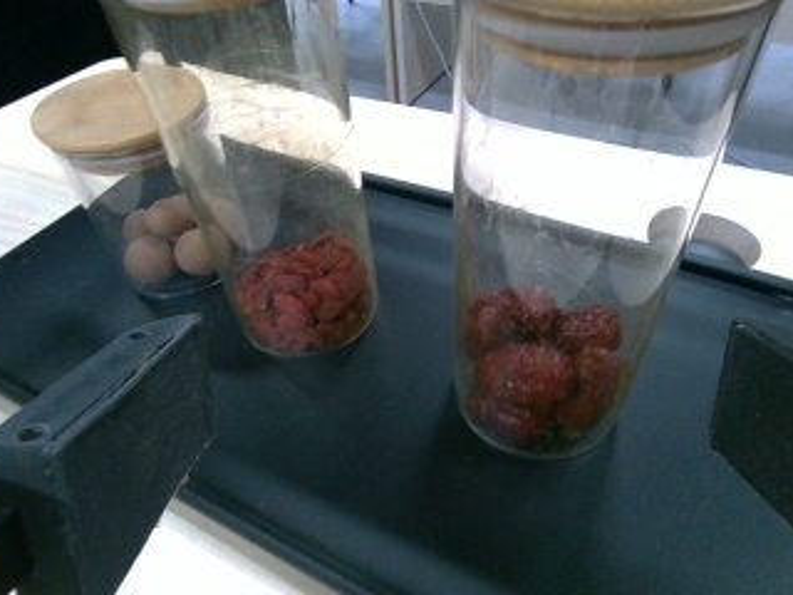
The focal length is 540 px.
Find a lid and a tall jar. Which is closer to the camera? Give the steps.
Lid: pixel (92, 117), depth ~ 21.4 cm
Tall jar: pixel (268, 174), depth ~ 17.1 cm
Depths: 17.1 < 21.4
Answer: tall jar
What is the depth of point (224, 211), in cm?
18.3
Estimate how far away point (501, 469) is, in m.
0.195
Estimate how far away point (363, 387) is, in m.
0.222
